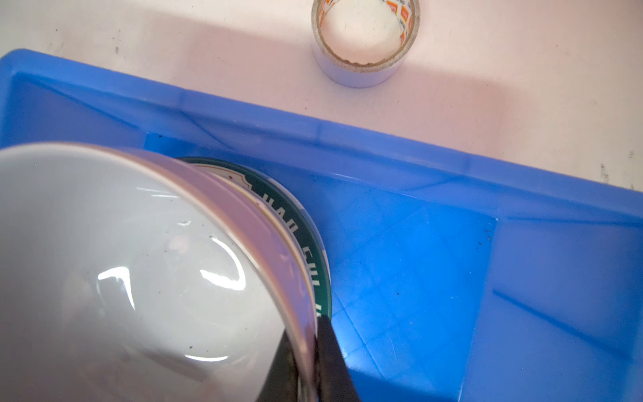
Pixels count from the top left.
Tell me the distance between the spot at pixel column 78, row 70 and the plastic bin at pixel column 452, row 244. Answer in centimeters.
About 28.3 cm.
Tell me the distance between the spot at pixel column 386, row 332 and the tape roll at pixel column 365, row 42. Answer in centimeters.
About 25.0 cm.
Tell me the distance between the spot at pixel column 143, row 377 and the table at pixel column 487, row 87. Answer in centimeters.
About 32.4 cm.
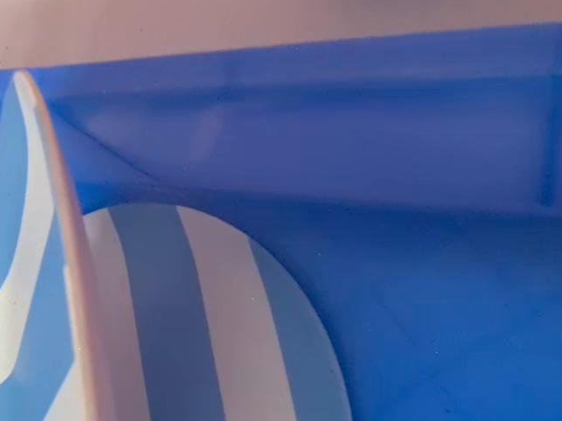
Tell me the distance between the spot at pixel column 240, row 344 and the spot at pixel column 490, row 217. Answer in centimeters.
About 9.9 cm.
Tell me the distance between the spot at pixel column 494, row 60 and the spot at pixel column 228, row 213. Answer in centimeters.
About 13.3 cm.
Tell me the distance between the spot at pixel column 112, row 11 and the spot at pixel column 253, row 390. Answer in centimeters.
About 21.1 cm.
